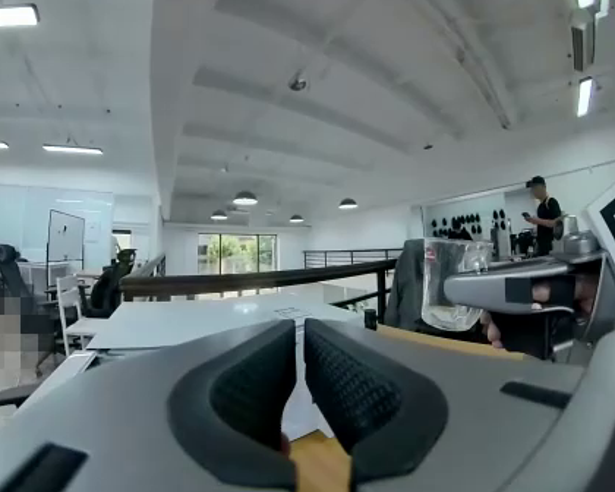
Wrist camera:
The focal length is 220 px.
The distance from the camera to pixel (394, 46) comes out to 2.4 metres.
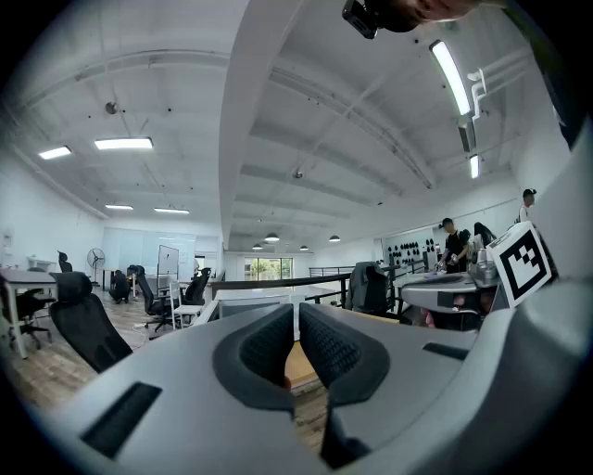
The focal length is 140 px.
The distance from the camera to pixel (307, 116) comes out to 2.4 metres.
